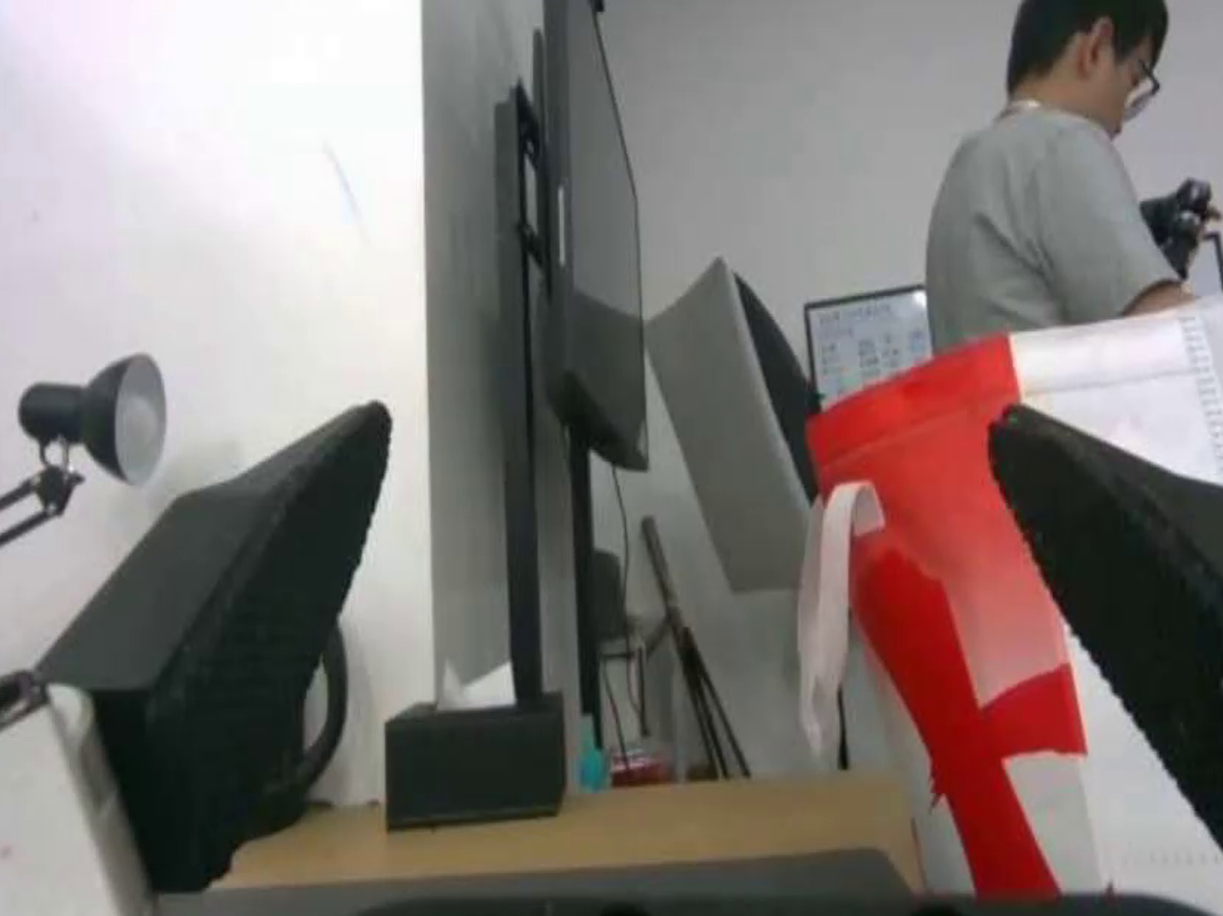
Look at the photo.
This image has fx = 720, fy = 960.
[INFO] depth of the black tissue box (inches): 32.8
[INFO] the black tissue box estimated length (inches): 8.3
